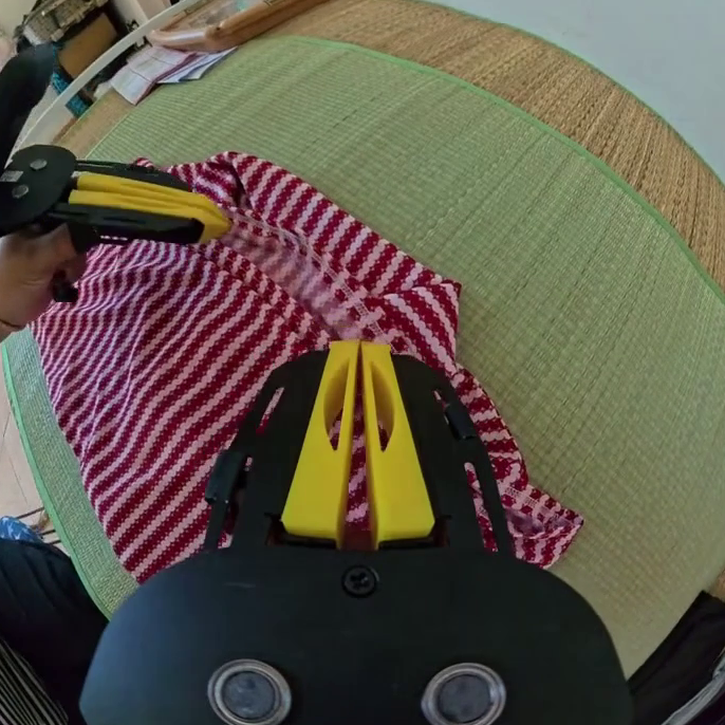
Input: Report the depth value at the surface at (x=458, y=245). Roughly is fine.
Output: 182 mm
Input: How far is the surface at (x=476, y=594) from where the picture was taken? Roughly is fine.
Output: 43 mm
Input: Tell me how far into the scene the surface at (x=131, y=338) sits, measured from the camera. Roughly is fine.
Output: 191 mm
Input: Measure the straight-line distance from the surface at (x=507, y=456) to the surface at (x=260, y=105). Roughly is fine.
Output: 376 mm
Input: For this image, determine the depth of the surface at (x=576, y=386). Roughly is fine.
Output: 162 mm
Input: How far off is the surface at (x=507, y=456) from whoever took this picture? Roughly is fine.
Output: 152 mm
